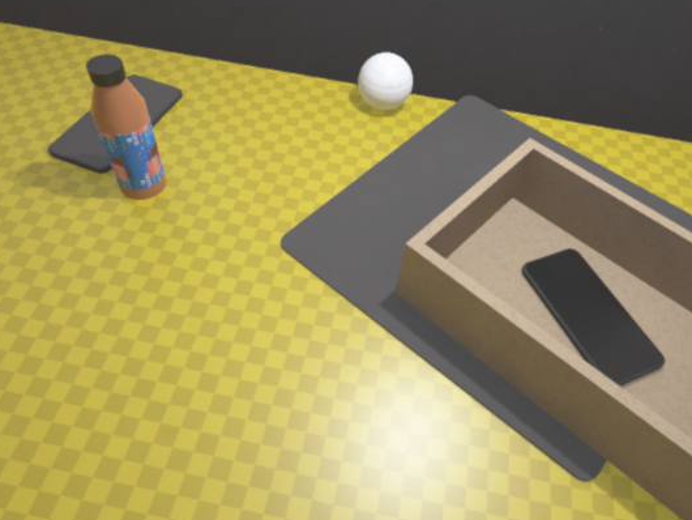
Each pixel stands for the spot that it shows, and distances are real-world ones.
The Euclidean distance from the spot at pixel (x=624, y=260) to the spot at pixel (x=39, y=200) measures 60.0cm.
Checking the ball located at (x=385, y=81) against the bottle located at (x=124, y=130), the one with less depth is the bottle.
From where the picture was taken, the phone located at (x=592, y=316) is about 51.5cm away.
